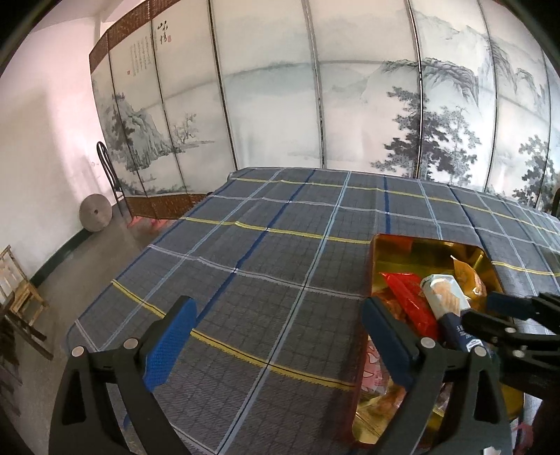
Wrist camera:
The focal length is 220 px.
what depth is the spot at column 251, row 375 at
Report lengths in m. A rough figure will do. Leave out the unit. 0.18
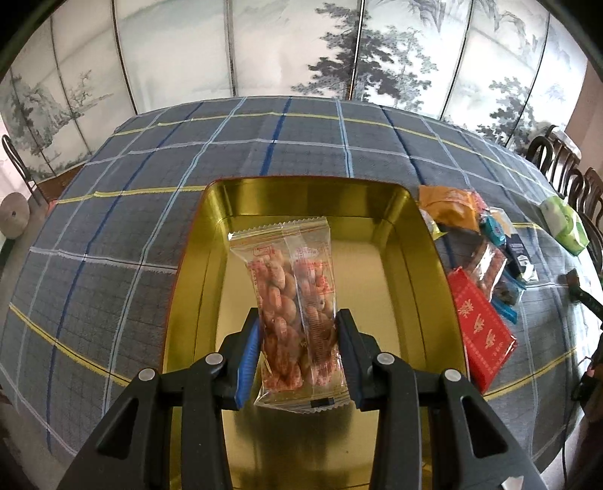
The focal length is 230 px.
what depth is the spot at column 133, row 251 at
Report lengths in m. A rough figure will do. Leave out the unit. 0.20
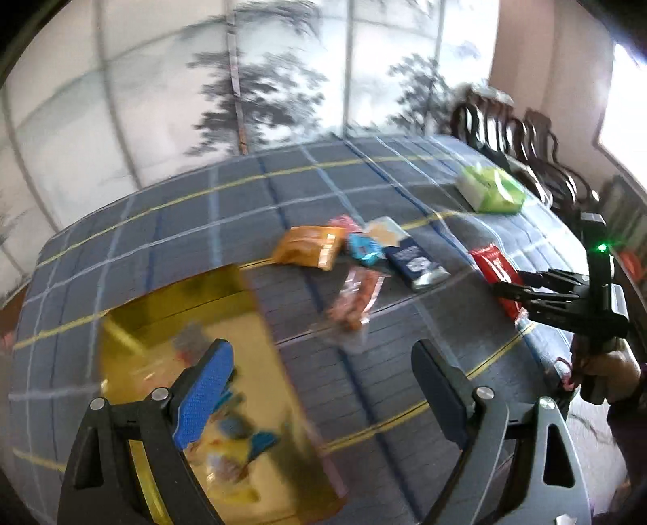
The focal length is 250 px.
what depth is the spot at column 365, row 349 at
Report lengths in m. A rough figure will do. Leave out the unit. 0.23
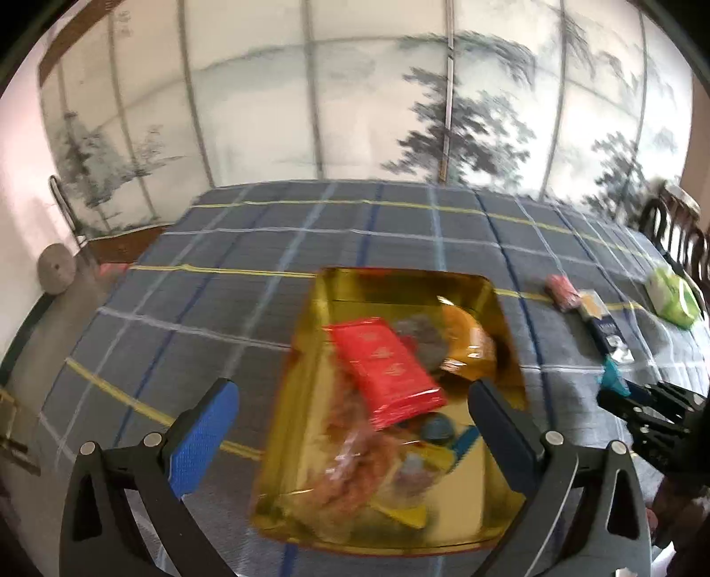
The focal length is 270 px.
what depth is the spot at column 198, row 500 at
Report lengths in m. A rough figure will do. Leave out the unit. 0.15
